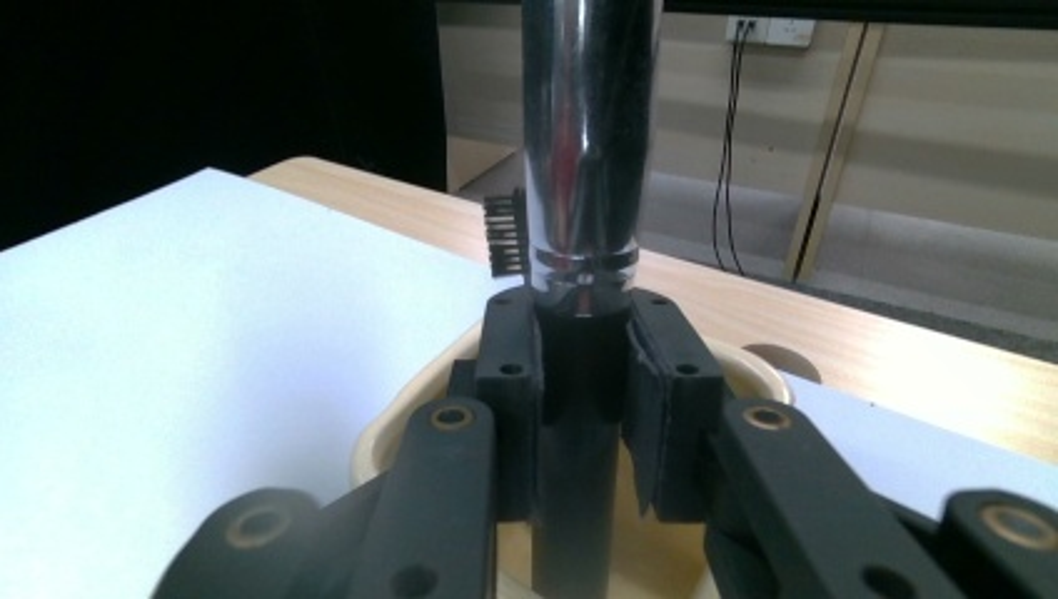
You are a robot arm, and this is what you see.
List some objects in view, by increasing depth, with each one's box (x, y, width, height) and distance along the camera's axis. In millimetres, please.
1. white power outlet: [766, 17, 47, 30]; 1121 mm
2. black cable: [711, 20, 43, 255]; 1161 mm

